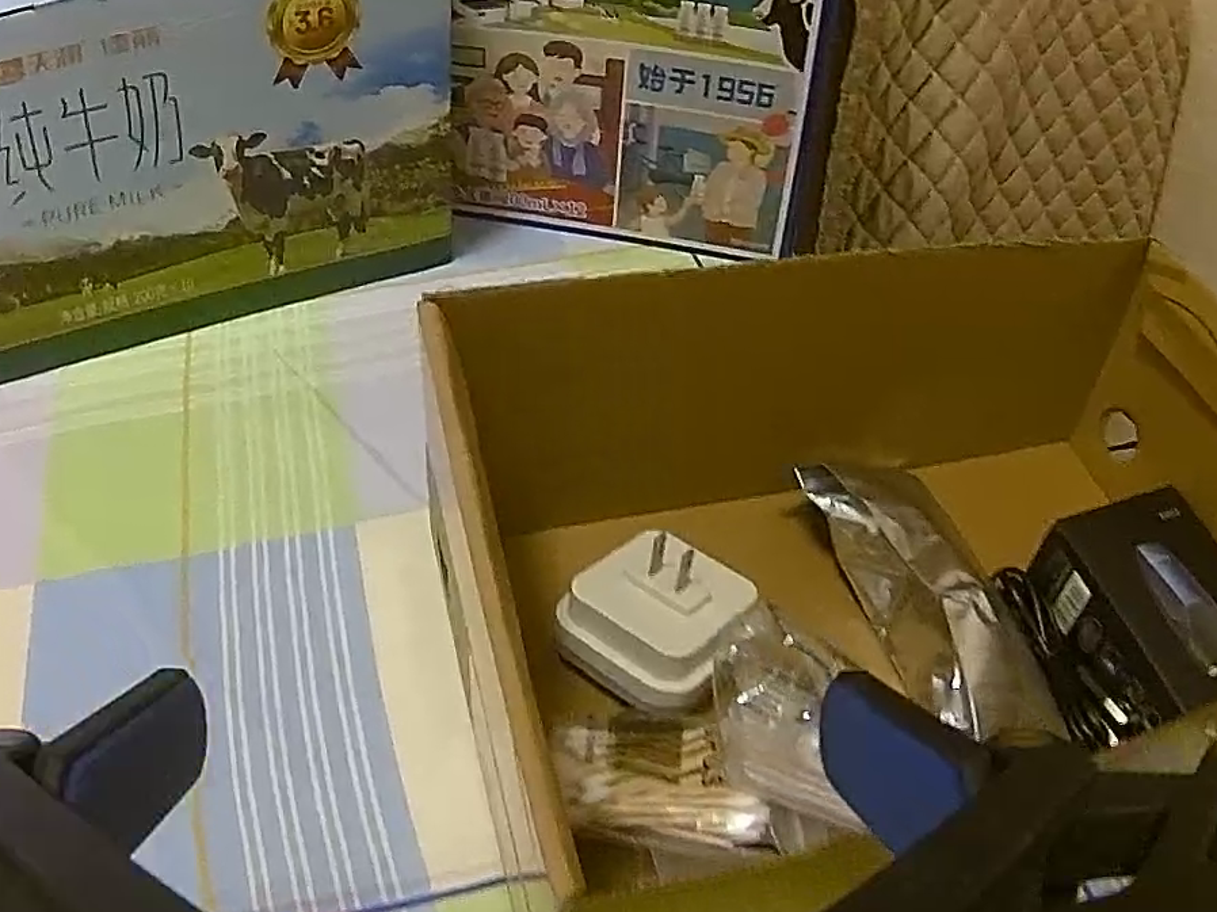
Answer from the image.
Operator: With a single light equally far from each, which of the cardboard box seen at [163, 121] or the white plug adapter would shade a tinier patch of the surface behind it?
Robot: the white plug adapter
Operator: In the sentence 'the white plug adapter is ___ than the cardboard box seen at [163, 121]', which word makes the sentence true, smaller or bigger?
Robot: smaller
